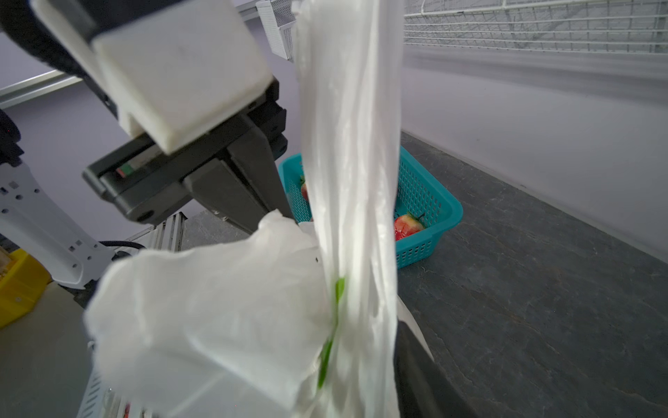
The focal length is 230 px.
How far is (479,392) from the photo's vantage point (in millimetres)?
272

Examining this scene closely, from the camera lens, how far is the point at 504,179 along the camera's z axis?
0.509 m

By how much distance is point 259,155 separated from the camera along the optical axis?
0.124 m

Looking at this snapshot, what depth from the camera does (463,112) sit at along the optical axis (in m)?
0.539

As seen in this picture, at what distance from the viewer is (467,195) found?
48.4cm

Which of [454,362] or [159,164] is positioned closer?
[159,164]

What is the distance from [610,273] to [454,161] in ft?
1.054

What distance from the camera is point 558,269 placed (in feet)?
1.124

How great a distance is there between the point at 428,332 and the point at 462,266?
118 millimetres

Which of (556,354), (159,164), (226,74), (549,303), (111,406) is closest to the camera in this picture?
(226,74)

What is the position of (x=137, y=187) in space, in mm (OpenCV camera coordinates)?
(-88, -5, 102)

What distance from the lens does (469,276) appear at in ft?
1.211

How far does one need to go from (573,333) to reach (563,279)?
2.84 inches

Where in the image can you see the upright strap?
(350,163)

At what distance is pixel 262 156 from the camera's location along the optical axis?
0.125m

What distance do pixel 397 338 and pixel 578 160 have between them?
492 millimetres

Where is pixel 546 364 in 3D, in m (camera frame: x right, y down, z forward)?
(0.244, 0.180, 0.274)

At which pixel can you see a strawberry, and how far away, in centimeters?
(406,225), 40.4 centimeters

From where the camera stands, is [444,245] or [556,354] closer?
[556,354]
